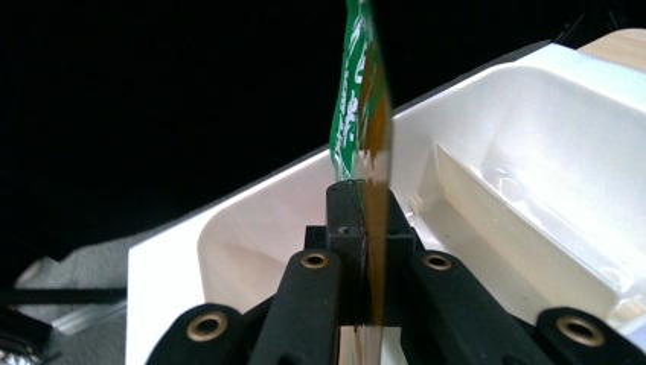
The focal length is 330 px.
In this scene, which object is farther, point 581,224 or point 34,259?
point 34,259

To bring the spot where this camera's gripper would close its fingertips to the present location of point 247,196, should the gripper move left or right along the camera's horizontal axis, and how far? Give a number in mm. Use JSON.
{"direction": "left", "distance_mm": 52}

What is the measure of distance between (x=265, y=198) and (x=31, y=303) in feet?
4.21

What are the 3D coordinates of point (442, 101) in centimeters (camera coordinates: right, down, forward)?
(7.6, -5.2, 21.0)

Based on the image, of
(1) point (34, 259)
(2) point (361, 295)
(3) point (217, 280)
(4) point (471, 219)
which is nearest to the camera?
(2) point (361, 295)

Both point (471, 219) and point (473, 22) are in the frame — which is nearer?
point (471, 219)

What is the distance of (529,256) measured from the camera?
0.614ft

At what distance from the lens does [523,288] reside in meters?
0.20

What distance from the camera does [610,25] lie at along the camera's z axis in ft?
3.32

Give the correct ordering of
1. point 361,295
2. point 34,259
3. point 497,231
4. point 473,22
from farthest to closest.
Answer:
point 34,259 > point 473,22 > point 497,231 > point 361,295

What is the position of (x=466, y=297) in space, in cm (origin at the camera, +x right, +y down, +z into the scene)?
(2.6, 2.1, 5.9)

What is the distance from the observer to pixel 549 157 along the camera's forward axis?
22.5cm

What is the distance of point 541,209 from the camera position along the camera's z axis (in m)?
0.23

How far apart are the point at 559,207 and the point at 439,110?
11.1cm

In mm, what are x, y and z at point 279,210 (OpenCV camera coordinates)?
(-27, 18, 210)

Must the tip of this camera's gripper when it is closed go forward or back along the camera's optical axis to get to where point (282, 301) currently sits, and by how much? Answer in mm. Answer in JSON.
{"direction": "back", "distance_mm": 53}

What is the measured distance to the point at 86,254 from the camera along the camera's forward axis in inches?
54.03

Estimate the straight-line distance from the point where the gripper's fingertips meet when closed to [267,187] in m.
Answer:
0.09

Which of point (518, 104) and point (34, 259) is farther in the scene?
point (34, 259)

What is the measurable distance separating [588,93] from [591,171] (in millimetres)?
50

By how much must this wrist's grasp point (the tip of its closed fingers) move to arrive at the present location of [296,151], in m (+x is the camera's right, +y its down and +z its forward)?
(-0.091, -0.104, 0.935)

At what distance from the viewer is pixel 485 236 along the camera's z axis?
0.746ft

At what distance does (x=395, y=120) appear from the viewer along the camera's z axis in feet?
0.68

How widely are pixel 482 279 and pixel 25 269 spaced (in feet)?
4.85

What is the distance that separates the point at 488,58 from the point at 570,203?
1.06 metres

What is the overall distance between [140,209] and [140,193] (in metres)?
0.07

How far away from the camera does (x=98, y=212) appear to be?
1.03 m
